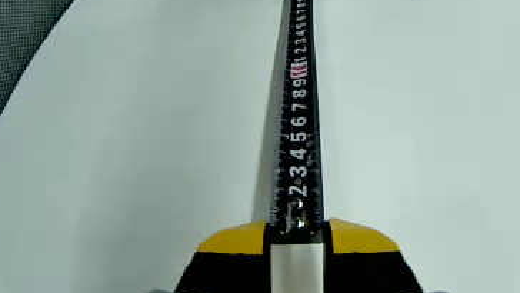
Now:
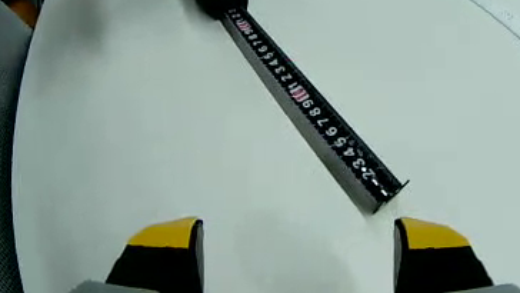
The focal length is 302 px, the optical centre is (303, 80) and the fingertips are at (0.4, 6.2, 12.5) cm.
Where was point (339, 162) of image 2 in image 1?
[275, 156]
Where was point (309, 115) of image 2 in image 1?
[290, 94]
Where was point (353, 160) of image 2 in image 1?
[294, 164]
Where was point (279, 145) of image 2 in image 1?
[250, 115]
